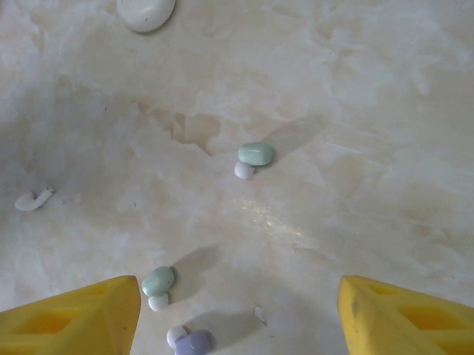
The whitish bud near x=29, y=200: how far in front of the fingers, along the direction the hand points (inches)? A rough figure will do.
Around 6 inches forward.
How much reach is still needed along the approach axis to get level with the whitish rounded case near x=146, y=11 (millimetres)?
I'd say 188 millimetres.
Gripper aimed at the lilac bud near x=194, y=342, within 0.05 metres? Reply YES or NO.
NO
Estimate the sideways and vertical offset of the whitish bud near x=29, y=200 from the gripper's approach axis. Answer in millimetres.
To line the gripper up with the whitish bud near x=29, y=200 in its own frame, it should move 173 millimetres to the left and 47 millimetres down.
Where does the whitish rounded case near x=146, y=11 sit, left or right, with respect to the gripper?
From what I can see, left.
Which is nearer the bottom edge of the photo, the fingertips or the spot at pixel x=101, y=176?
The fingertips are closer to the bottom edge than the spot at pixel x=101, y=176.
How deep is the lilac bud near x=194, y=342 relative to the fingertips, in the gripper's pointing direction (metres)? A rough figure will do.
Roughly 0.04 metres ahead of the tips.
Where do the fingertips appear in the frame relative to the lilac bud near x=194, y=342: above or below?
In the frame, the fingertips are above the lilac bud near x=194, y=342.
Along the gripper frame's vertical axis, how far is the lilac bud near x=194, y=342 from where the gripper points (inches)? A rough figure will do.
For the arm to point straight at the lilac bud near x=194, y=342, its up/down shift in gripper coordinates is 4 inches down.
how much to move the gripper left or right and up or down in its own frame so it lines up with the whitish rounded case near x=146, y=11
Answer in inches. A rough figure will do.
The gripper should go 3 inches to the left and 4 inches up.
